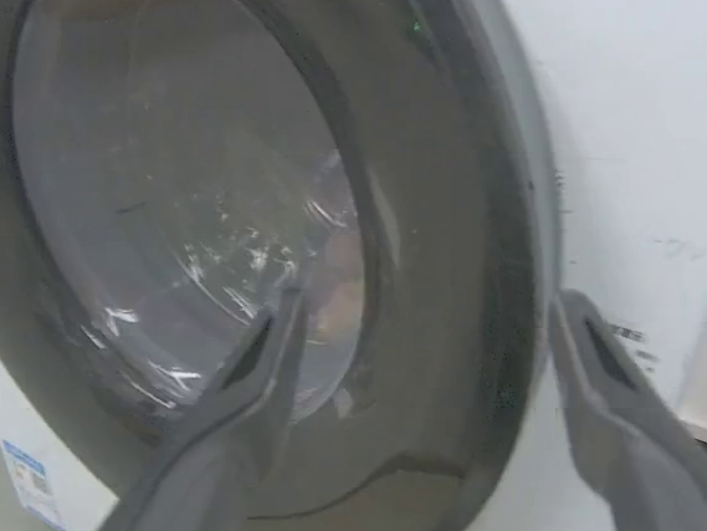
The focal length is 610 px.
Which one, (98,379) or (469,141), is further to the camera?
(98,379)

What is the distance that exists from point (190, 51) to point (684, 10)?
272 mm

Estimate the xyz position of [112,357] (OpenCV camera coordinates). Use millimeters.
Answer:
(-184, 71, 482)

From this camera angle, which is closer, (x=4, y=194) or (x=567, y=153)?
(x=567, y=153)

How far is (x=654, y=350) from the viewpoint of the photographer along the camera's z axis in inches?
9.88

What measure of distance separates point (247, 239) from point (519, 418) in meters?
0.23

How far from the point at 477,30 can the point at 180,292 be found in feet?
1.13

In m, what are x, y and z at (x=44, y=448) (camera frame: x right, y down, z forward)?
(-0.307, 0.182, 0.626)

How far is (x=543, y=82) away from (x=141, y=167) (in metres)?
0.31

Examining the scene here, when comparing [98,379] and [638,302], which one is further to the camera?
[98,379]

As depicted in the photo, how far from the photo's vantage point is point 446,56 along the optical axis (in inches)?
8.36

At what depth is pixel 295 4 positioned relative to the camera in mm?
255

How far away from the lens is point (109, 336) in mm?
489

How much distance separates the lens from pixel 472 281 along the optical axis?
0.24 metres

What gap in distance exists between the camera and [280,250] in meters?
0.40

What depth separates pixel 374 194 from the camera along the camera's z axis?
0.26 metres

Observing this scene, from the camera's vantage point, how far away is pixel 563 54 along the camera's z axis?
230 millimetres

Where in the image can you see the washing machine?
(677, 80)
